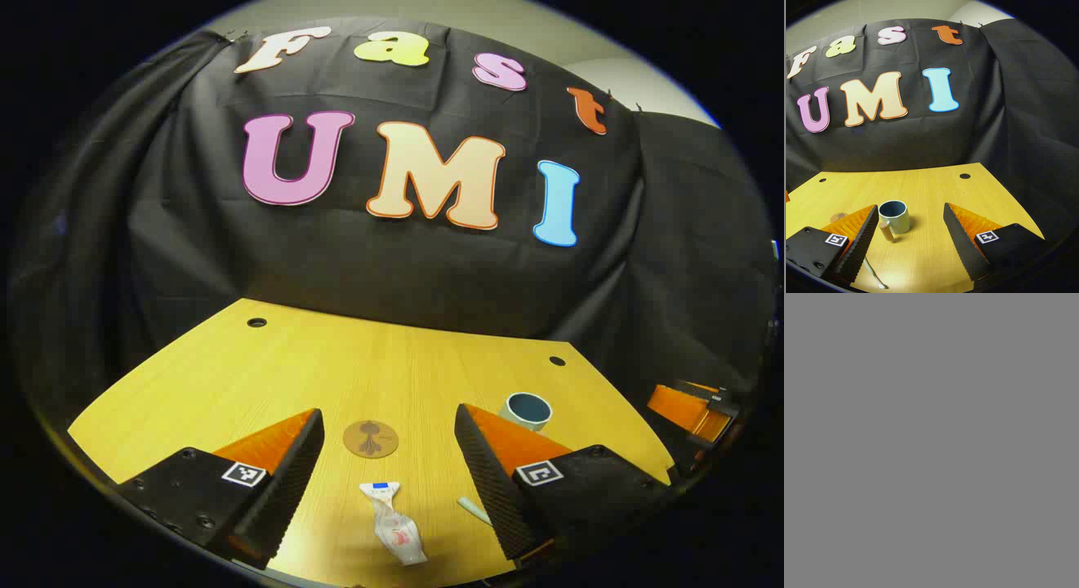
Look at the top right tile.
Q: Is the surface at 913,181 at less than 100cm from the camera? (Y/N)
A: Y
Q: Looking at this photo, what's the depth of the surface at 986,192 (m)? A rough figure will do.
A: 0.45m
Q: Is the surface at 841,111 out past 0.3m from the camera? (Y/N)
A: Y
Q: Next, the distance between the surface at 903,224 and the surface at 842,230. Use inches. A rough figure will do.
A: 10in
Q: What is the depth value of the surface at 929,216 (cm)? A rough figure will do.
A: 35cm
